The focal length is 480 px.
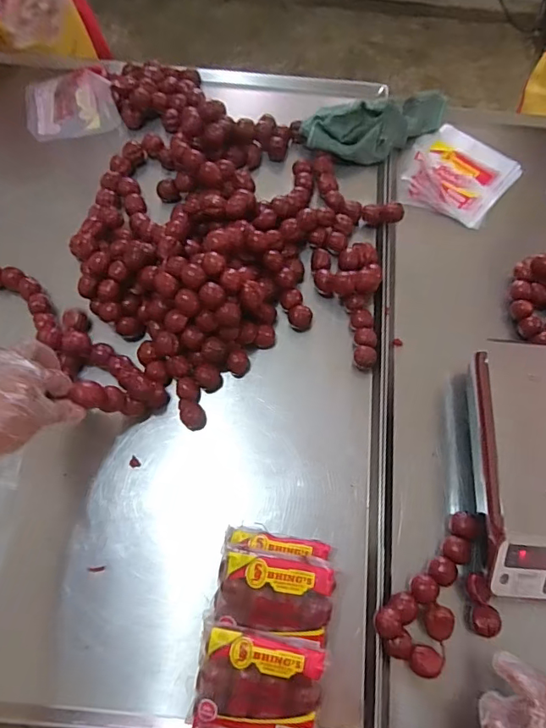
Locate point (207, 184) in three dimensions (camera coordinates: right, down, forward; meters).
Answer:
(-0.102, -0.287, 0.792)

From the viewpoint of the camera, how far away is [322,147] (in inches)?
33.70

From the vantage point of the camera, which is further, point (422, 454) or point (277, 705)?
point (422, 454)

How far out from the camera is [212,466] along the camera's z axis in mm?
697

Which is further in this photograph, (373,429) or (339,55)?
(339,55)

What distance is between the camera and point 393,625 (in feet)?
1.757

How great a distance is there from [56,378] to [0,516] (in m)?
0.207

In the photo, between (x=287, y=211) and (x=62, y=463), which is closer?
(x=62, y=463)

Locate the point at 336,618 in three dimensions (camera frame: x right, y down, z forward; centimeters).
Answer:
(8.3, 32.8, 59.2)

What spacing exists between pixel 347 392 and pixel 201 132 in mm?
514

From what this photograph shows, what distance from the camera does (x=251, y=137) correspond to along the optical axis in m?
0.880

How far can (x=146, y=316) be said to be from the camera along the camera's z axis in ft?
2.420

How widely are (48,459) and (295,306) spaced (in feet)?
1.377

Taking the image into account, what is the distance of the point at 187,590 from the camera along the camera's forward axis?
0.642 m

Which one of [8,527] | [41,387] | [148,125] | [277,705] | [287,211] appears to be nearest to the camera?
[277,705]

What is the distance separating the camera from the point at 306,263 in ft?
2.631

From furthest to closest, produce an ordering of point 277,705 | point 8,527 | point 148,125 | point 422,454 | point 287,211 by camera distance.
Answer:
point 422,454 > point 148,125 > point 287,211 > point 8,527 > point 277,705

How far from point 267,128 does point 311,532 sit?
69.5 centimetres

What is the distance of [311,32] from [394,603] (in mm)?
2644

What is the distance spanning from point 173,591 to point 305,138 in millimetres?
757

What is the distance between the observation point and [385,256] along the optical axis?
782 mm

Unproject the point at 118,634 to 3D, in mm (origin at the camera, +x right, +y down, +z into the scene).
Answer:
(-197, 347, 606)

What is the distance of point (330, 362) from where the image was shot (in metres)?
0.737
